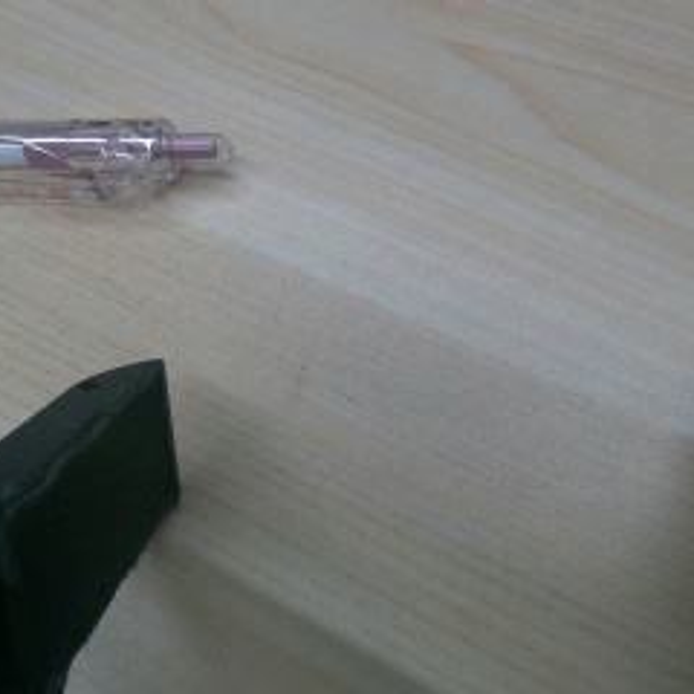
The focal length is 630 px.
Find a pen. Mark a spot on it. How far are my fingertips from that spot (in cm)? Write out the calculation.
Where the fingertips would meet: pixel (453, 383), depth ~ 11.2 cm
Pen: pixel (99, 163), depth ~ 11.8 cm
Forward = object depth - fingertip depth = 11.8 - 11.2 = 0.6 cm
Right of the fingertips ~ -6.6 cm
Down from the fingertips ~ -4.1 cm
Distance = sqrt(forward**2 + right**2 + down**2) = sqrt(0.6**2 + (-6.6)**2 + (-4.1)**2) = 7.8 cm
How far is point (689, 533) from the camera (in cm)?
9.5
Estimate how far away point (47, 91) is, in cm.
13.9
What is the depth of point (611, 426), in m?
0.10
